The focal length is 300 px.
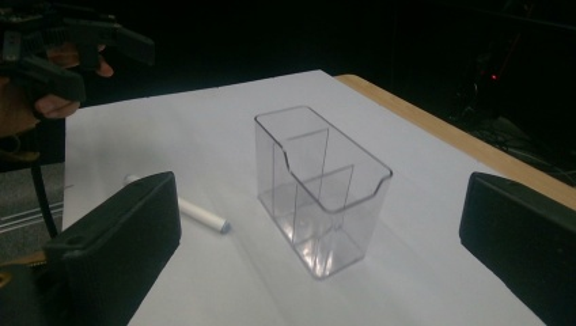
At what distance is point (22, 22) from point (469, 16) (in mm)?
1873

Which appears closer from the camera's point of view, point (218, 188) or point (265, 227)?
point (265, 227)

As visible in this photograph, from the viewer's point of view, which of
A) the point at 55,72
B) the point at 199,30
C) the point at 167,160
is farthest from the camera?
the point at 199,30

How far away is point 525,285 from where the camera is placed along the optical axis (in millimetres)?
65

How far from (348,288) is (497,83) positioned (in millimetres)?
1991

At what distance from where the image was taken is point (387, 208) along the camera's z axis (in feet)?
1.10

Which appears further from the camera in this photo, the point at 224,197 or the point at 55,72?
the point at 224,197

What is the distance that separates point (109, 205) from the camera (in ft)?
0.23

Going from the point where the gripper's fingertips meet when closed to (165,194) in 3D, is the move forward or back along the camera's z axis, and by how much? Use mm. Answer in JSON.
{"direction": "back", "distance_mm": 32}

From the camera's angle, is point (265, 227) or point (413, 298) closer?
point (413, 298)

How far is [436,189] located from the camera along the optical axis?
1.203 feet

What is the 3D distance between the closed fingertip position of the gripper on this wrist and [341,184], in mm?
157

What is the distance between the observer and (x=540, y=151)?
1.67 m

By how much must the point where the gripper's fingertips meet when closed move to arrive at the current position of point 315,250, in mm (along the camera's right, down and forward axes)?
(15, 63, 129)

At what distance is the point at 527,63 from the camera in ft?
5.16

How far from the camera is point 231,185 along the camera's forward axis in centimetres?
35.4

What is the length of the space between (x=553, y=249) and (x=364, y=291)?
215 millimetres

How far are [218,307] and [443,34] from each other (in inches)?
73.02

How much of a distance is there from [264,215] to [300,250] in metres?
0.07

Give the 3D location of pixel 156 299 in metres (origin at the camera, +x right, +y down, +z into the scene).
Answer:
(-0.105, 0.110, 0.237)

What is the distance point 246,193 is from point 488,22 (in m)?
1.84

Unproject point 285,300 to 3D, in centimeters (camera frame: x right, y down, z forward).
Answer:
(-0.1, 11.3, 24.3)

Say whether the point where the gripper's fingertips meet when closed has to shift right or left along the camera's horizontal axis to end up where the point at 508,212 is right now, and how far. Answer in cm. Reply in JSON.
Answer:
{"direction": "right", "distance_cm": 4.3}

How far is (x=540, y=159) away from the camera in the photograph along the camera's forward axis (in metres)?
1.66

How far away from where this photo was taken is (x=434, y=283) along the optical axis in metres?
0.26

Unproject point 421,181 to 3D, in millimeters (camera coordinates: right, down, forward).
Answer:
(174, 22, 378)

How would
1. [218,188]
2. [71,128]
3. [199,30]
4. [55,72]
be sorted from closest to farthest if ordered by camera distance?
[55,72], [218,188], [71,128], [199,30]
